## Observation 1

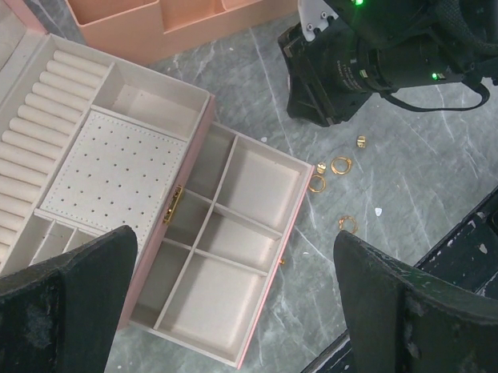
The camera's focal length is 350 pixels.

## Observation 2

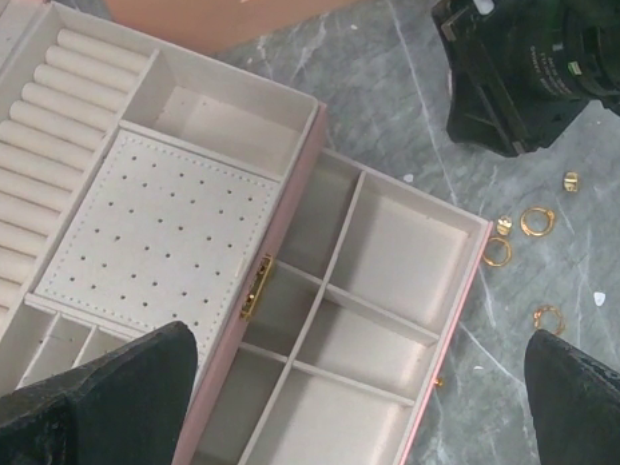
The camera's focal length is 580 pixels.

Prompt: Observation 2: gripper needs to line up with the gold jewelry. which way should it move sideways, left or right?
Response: right

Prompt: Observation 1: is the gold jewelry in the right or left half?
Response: right

